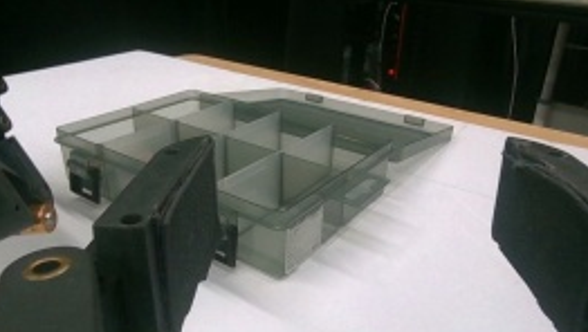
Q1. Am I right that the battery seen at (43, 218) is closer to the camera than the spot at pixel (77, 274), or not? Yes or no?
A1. no

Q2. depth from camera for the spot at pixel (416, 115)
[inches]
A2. 21

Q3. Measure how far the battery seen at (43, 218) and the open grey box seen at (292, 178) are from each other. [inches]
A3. 6

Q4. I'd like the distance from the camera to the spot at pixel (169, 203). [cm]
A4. 8

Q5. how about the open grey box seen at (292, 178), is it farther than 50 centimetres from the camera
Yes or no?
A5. no

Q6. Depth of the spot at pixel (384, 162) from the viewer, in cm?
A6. 32

